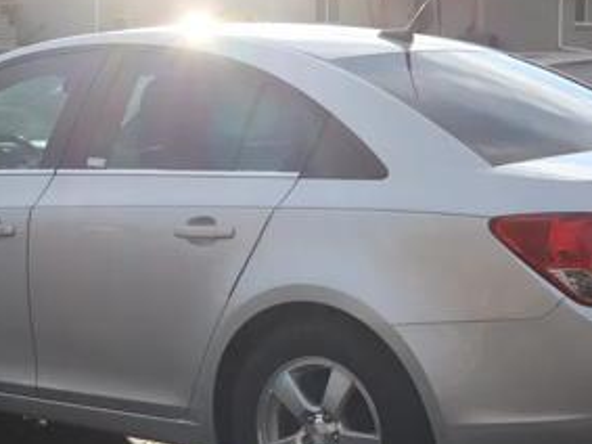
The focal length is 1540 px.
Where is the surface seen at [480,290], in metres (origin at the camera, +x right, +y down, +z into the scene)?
(0.54, 0.20, 4.51)

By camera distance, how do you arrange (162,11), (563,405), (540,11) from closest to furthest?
1. (563,405)
2. (540,11)
3. (162,11)

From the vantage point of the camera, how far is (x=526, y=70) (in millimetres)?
5871

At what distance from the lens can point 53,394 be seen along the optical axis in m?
5.49

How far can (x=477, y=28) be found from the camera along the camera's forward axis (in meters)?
49.1

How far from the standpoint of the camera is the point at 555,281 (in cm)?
444

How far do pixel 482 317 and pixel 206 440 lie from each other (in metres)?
1.15

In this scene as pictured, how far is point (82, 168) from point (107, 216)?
0.92 ft

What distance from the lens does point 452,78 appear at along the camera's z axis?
5.34 m

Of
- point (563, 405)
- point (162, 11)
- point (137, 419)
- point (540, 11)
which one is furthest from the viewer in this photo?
point (162, 11)

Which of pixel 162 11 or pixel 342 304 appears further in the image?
pixel 162 11

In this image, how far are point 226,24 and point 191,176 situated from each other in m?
1.08

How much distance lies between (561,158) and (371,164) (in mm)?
620

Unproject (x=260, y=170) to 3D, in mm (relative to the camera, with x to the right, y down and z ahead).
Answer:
(-117, -168, 5076)

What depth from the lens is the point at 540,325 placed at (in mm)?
4437

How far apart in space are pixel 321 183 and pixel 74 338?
1.12m

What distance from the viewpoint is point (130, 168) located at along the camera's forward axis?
5.36 metres

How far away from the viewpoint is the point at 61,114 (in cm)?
565

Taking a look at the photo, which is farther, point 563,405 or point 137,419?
point 137,419

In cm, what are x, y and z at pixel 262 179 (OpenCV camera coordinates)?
(-11, -14, 503)

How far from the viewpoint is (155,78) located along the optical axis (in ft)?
18.0

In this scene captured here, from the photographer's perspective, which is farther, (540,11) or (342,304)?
(540,11)

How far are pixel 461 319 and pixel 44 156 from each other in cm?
186
